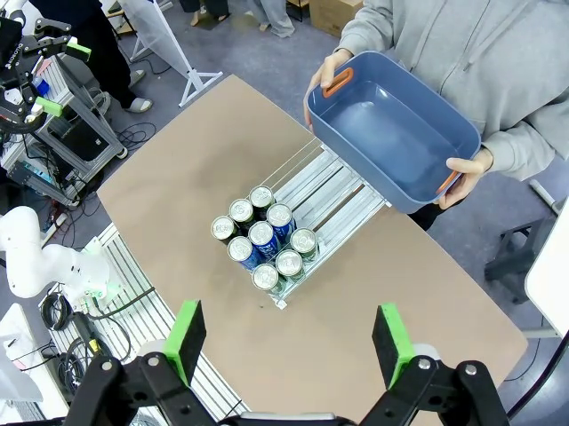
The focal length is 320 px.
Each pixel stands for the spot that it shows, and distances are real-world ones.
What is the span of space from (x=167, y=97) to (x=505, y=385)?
288.0cm

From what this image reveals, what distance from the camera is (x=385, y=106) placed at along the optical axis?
0.616 meters

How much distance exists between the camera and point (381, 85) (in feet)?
1.992

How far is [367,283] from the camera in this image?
718 mm

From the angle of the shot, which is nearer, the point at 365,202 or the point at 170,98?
the point at 365,202

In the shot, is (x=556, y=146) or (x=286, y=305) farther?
(x=286, y=305)

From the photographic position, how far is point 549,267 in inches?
25.76

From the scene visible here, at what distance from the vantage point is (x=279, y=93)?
1.991m

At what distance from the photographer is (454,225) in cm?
162.6

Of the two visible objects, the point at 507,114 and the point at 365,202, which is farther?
the point at 365,202

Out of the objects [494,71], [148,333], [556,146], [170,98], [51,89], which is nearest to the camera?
[494,71]

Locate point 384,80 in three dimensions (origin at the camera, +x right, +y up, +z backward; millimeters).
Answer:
(205, 288, -588)

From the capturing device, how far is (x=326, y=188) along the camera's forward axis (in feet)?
2.622

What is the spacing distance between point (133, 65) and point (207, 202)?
2277mm

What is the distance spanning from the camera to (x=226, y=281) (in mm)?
766

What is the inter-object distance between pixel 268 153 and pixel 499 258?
4.426 ft

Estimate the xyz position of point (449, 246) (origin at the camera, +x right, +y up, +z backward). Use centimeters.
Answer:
(91.0, -13.8, -159.8)

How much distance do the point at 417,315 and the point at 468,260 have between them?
1130 millimetres

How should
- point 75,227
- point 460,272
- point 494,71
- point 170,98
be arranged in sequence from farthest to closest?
1. point 170,98
2. point 75,227
3. point 460,272
4. point 494,71

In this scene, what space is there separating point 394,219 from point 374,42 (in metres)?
0.421

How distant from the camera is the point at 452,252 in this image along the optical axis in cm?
158.4

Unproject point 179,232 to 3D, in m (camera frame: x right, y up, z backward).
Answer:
(-0.279, -0.032, -0.825)

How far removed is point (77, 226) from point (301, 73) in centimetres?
188.1
